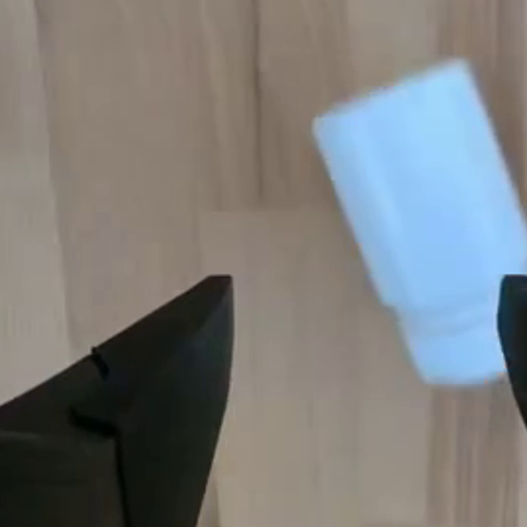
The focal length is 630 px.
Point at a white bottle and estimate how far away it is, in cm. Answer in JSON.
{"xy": [406, 140], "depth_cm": 16.4}
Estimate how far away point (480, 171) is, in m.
0.164
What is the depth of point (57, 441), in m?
0.049
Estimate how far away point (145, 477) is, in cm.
6.4
